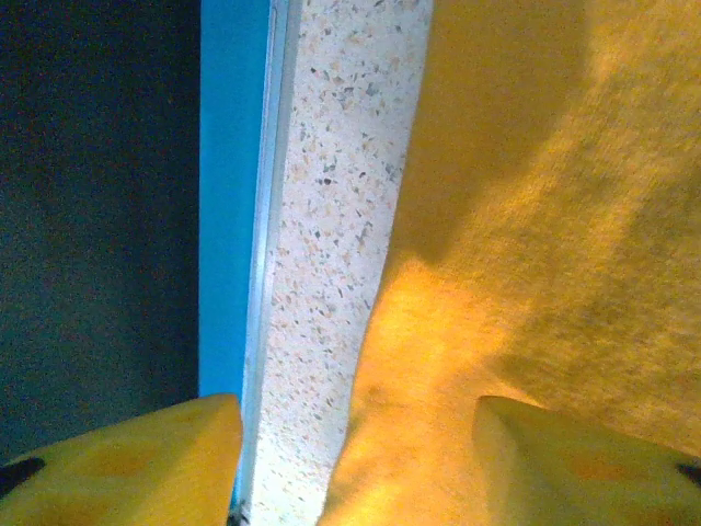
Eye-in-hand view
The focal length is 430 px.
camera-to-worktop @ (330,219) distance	149 millimeters
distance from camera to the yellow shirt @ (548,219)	91 millimeters
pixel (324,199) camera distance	148 millimeters
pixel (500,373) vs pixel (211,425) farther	Pixel (500,373)
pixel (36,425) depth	199 millimeters
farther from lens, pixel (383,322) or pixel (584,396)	Pixel (383,322)
